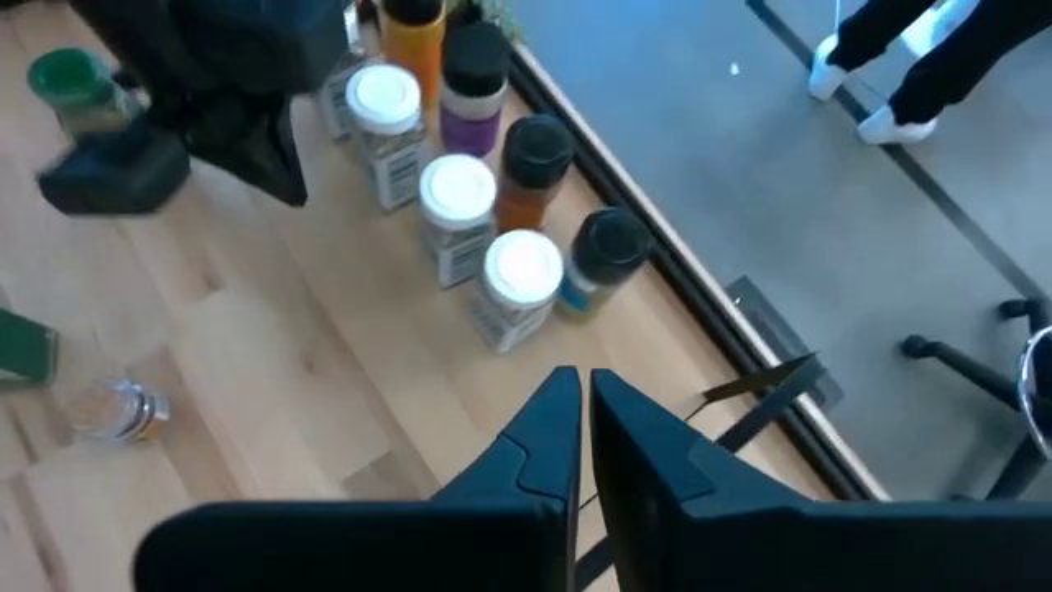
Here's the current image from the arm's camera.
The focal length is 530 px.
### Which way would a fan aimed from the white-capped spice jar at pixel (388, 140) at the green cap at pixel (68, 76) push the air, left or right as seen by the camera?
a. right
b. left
b

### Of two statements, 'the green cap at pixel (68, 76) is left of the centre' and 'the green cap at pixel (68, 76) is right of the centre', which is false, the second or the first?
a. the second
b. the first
a

